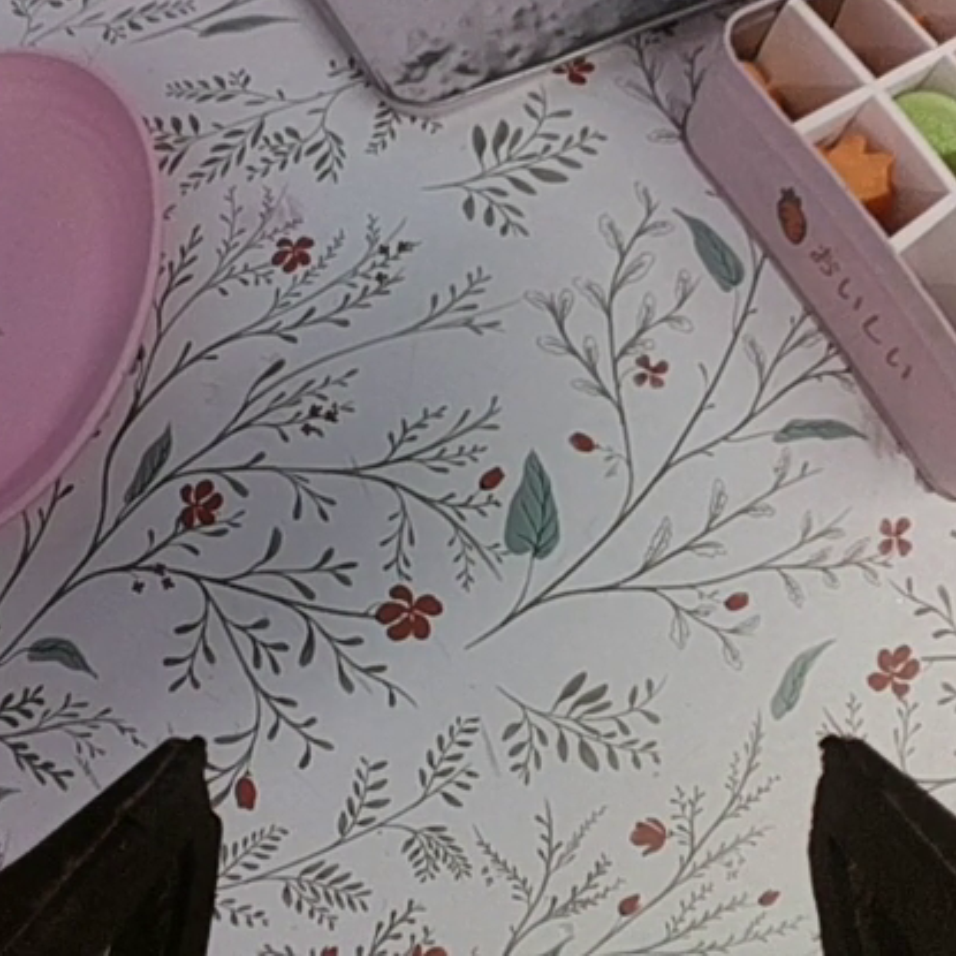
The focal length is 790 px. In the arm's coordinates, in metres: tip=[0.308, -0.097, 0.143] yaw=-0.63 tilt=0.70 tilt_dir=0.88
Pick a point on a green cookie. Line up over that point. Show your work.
Green cookie: pixel (945, 125)
Where the gripper would land: (492, 677)
Offset right in the image ≈ 0.159 m
Offset up in the image ≈ 0.179 m
Image right, in the arm's axes = (cos(yaw), sin(yaw)) = (cos(-0.63), sin(-0.63)) = (0.808, -0.589)
Image up, in the arm's axes = (-sin(yaw), cos(yaw)) = (0.589, 0.808)
Move = offset right × image right + offset up × image up = 0.159 × (0.808, -0.589) + 0.179 × (0.589, 0.808) = (0.234, 0.051) m
Target = tip + move = (0.308, -0.097) + (0.234, 0.051) = (0.542, -0.046) m
Length of the move = √(0.234² + 0.051²) = 0.239 m
Lined up before moving (within 0.02 m)? 0.239 ≥ 0.02, so no
